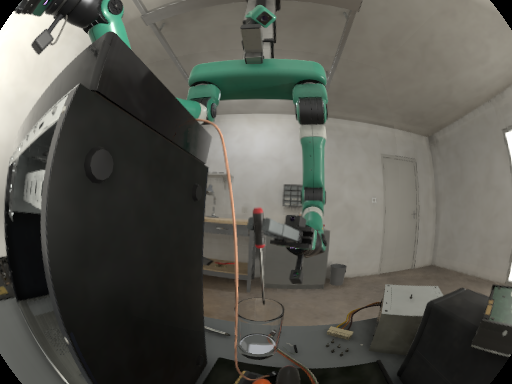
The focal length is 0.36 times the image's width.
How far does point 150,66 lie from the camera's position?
1.577 meters

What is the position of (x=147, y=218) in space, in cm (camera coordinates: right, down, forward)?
(-7.7, 1.9, 11.3)

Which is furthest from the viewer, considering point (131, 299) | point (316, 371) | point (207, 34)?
point (207, 34)

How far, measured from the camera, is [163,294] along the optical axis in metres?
0.124

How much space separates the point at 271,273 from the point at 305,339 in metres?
2.002

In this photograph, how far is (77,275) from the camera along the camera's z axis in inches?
2.03

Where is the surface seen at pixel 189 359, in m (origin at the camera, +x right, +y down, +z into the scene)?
(-0.080, 0.201, 0.143)

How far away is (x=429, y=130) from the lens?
7.342 ft

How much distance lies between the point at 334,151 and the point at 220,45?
7.194ft

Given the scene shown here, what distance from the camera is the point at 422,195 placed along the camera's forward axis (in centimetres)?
239.3

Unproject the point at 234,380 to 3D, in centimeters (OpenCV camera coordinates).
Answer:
(-3.0, 26.4, 15.6)

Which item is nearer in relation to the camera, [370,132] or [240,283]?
[240,283]

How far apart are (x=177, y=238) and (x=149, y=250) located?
0.041m

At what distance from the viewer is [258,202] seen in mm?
2668

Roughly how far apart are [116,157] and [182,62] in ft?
7.388

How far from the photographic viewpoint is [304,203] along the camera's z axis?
596 mm

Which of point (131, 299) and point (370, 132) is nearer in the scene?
point (131, 299)

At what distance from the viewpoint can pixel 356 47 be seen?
1210mm

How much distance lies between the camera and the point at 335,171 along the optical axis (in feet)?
8.574

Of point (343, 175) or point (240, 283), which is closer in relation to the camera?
point (240, 283)

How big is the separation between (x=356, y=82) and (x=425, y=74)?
0.957 meters

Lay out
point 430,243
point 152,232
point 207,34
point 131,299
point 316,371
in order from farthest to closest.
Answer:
point 430,243, point 207,34, point 316,371, point 152,232, point 131,299

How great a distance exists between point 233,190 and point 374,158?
2.383 meters
